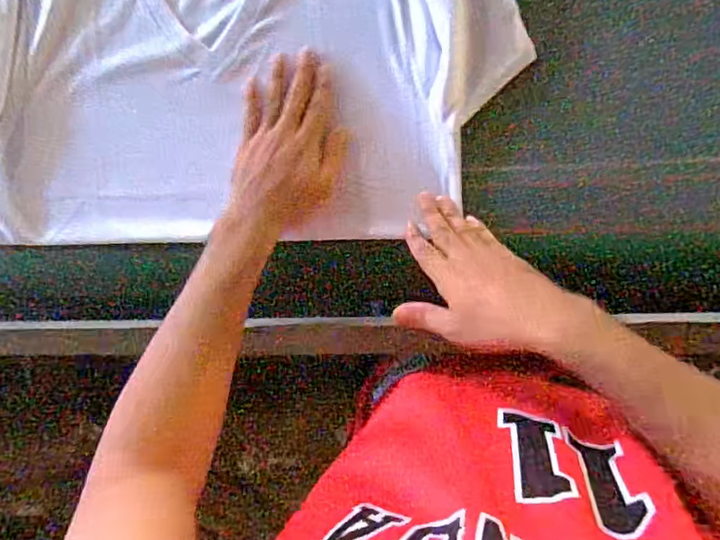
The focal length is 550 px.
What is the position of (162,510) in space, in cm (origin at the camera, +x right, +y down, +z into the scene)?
(-13.6, 16.4, 38.7)

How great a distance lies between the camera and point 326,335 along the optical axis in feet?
1.733

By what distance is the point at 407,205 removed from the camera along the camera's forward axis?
0.548 m

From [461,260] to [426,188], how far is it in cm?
9.1

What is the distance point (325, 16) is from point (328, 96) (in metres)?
0.085

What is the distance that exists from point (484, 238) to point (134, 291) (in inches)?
16.49

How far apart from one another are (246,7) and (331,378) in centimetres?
38.6

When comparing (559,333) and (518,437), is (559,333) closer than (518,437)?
No

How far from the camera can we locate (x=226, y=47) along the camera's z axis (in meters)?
0.554

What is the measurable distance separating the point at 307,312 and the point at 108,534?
243 millimetres

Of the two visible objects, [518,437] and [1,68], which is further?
[1,68]

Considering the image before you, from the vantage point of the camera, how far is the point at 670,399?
40.7 cm

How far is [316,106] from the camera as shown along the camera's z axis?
54.4 cm

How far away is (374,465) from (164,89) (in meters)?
0.421

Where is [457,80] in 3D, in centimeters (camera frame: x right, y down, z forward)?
(9.6, -18.7, 53.3)

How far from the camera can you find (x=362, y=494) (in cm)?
36.7

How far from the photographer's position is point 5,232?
582 millimetres

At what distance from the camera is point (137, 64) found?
0.557 metres

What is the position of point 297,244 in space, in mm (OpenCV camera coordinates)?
(-61, -26, 531)

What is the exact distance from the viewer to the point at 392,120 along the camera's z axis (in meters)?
0.551

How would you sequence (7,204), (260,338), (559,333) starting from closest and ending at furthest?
(559,333)
(260,338)
(7,204)

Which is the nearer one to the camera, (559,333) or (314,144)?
(559,333)

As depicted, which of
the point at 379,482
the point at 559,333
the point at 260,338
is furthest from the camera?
the point at 260,338
